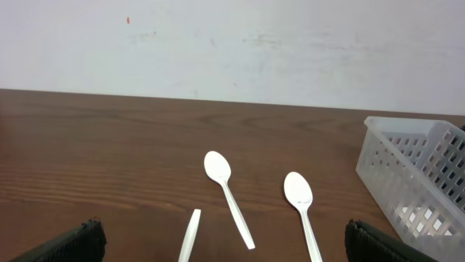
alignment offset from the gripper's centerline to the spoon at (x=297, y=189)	103mm to the right; 141mm down.
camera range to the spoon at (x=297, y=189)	355mm.
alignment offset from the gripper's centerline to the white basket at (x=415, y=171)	205mm to the right; 73mm down.
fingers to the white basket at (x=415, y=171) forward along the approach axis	160mm.
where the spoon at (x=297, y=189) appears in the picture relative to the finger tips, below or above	Above.
